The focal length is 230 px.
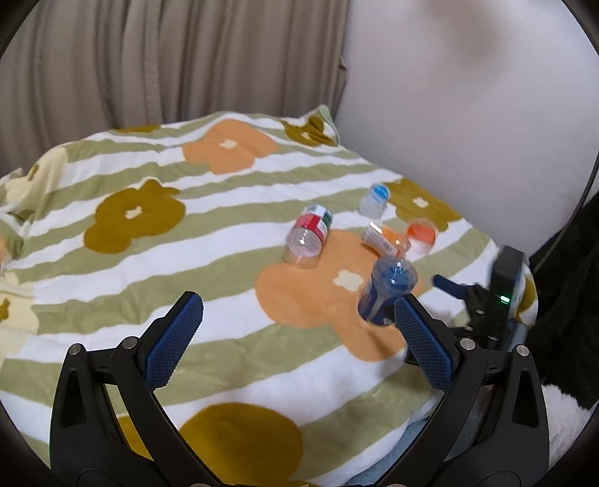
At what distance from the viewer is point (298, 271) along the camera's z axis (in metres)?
0.395

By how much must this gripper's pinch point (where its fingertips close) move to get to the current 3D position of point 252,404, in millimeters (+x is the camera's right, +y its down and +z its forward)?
(-52, 158, 77)

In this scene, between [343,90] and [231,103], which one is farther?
[343,90]

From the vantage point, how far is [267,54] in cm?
84.4

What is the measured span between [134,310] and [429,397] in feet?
1.493

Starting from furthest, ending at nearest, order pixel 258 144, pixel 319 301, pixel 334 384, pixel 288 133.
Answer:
pixel 288 133, pixel 258 144, pixel 319 301, pixel 334 384

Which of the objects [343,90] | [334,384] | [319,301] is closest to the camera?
[334,384]

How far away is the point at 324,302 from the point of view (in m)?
0.351

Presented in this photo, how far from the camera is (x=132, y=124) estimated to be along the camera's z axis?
2.073ft

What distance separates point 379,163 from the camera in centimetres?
109.2

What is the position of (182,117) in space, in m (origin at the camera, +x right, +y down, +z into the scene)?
(-0.517, -0.525, 0.838)

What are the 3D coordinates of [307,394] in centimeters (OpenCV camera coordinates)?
(1.1, 19.0, 22.7)

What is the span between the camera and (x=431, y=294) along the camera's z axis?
1.265ft

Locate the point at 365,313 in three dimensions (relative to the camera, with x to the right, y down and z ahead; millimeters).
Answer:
(100, 117, 320)

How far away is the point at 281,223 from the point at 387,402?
1.264 feet

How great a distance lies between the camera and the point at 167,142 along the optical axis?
65.5 cm

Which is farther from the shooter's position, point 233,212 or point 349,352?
point 233,212

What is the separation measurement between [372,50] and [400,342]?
126.0 centimetres

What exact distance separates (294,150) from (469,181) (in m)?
0.734

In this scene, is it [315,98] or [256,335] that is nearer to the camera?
[256,335]

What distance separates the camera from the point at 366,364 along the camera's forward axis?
0.875 feet

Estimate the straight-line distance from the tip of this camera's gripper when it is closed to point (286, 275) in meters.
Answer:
0.258

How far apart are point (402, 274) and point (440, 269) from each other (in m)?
0.241

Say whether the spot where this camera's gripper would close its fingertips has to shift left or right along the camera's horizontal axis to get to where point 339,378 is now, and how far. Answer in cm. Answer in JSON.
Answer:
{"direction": "right", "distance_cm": 5.2}

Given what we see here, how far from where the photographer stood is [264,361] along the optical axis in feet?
0.844

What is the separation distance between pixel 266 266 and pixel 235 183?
279 mm

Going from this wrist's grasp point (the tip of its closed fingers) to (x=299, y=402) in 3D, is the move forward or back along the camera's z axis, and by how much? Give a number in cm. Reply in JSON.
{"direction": "forward", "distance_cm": 8.7}
